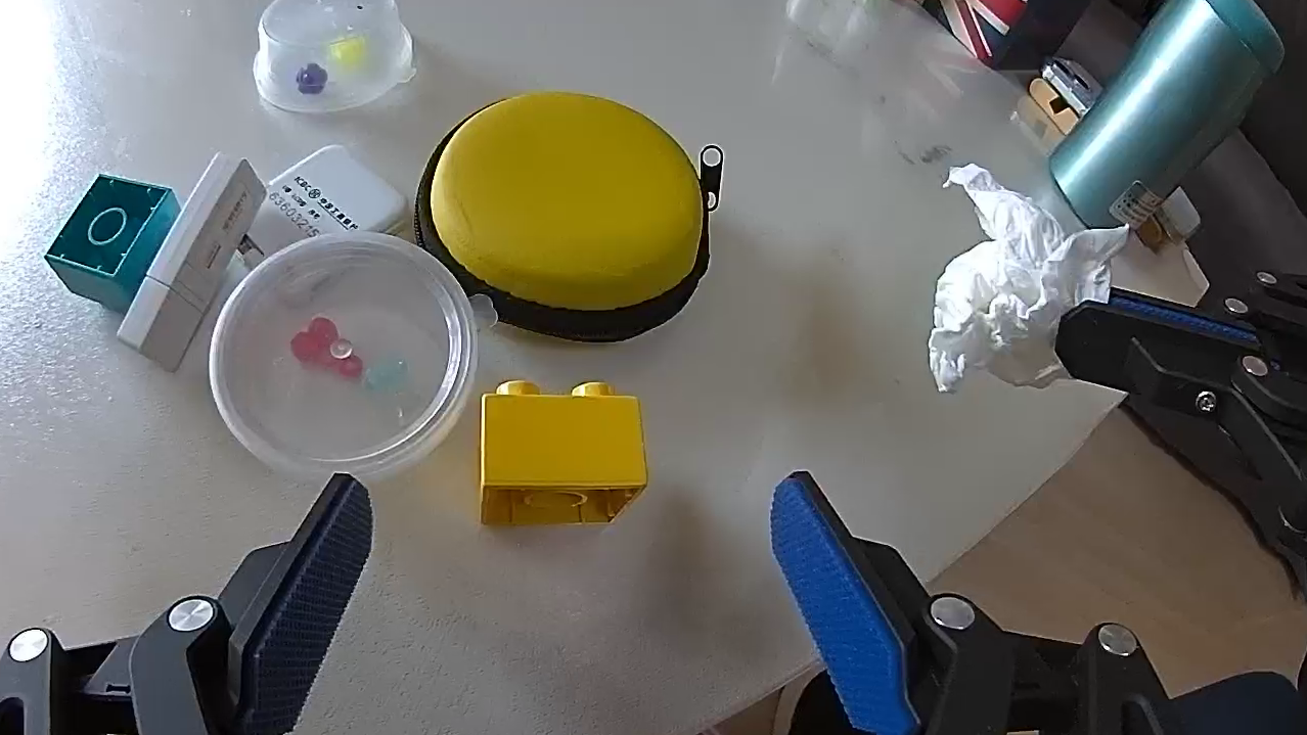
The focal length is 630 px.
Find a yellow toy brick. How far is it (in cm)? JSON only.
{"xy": [556, 456], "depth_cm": 11.7}
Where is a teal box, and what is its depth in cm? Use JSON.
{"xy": [102, 254], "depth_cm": 13.4}
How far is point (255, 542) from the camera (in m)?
0.127
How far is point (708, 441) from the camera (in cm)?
15.9
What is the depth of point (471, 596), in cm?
13.0
